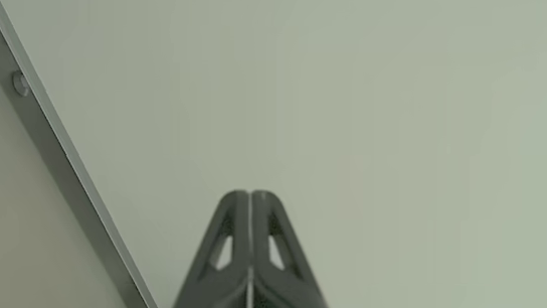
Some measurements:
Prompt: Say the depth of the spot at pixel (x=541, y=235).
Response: Looks like 0.685m.

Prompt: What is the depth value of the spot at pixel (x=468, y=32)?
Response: Around 0.553m.

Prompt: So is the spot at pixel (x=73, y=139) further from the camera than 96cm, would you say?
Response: no

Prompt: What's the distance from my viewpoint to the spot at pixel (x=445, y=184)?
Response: Roughly 0.670m from the viewpoint.

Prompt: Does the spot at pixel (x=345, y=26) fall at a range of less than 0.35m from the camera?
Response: no

